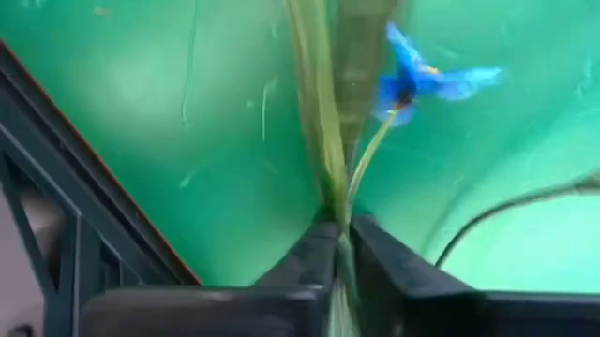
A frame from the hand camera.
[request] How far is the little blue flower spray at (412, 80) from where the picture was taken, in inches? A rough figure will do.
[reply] 4 inches
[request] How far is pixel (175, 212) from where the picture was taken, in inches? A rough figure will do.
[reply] 4 inches
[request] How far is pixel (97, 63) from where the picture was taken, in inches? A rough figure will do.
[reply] 3 inches
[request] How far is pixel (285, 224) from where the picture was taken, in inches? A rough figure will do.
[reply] 4 inches
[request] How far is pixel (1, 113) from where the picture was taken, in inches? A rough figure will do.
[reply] 3 inches
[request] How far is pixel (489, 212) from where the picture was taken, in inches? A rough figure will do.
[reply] 4 inches
